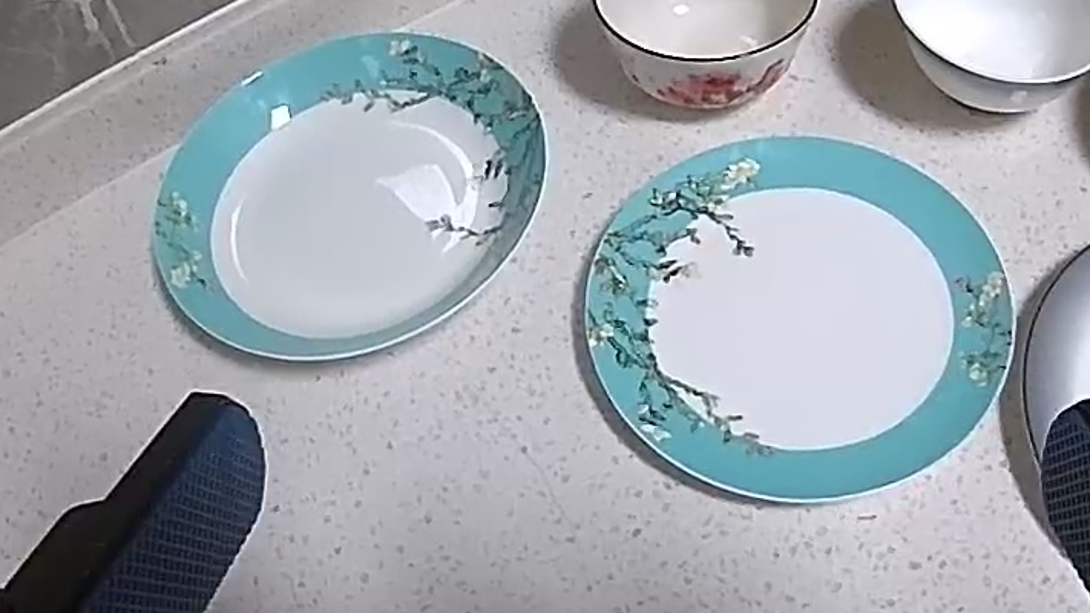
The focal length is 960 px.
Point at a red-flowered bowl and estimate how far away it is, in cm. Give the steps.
Pixel: (704, 14)
Edges: (597, 15), (814, 15)
Size in pixels = 814 − 597 = 217 px
Actual size ≈ 12.6 cm
Depth = focal length × actual size / size in pixels = 960 × 12.6 / 217 = 55.7 cm
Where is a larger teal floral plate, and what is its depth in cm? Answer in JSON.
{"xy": [799, 314], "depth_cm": 44.2}
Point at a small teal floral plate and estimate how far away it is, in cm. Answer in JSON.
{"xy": [350, 190], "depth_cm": 51.1}
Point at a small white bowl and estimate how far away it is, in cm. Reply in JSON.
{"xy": [1000, 19], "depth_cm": 54.5}
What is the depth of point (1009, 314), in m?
0.43
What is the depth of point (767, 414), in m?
0.41
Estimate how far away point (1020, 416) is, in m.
0.41
